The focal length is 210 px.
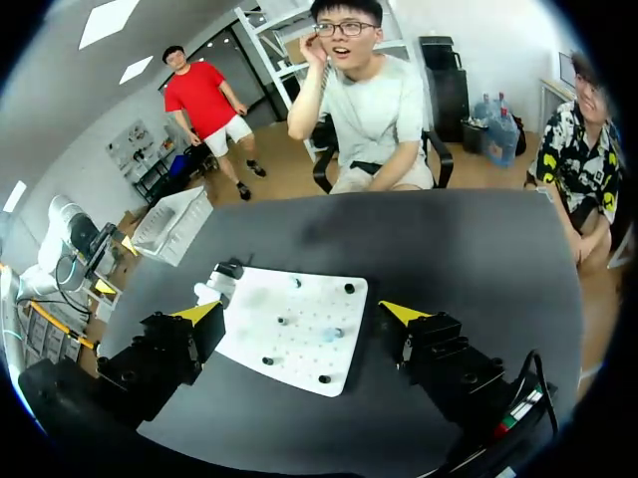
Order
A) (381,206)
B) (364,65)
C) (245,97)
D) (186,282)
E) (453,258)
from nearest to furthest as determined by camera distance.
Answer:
(453,258), (381,206), (186,282), (364,65), (245,97)

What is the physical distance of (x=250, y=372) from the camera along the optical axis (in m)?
0.24

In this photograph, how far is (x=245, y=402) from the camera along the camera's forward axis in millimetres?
210

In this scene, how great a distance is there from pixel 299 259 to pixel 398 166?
0.45 metres

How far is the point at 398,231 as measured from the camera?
308 mm

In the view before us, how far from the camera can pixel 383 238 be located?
31.2 cm

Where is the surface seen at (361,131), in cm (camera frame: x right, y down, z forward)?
(19.9, -37.6, 70.7)

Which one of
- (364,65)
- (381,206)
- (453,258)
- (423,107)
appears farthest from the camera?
(423,107)

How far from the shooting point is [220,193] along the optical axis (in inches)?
97.05

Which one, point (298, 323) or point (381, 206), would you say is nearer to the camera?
point (298, 323)

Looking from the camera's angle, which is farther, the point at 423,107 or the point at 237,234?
the point at 423,107

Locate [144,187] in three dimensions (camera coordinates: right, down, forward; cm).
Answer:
(-298.3, -81.9, 293.6)

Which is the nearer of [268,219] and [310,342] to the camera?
[310,342]

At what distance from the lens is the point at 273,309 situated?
0.29 metres

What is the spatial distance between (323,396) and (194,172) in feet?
12.71

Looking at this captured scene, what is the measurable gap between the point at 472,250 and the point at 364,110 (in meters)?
0.59

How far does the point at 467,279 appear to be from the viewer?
0.21 m

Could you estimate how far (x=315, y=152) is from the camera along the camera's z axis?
206.7 centimetres

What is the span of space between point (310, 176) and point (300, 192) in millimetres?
228

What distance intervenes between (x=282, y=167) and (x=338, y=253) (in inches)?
83.08

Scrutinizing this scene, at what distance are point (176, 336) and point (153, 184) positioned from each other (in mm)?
4356

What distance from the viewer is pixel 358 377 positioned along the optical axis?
195mm

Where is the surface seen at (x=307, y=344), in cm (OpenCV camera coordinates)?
(0.0, 14.1, 24.1)
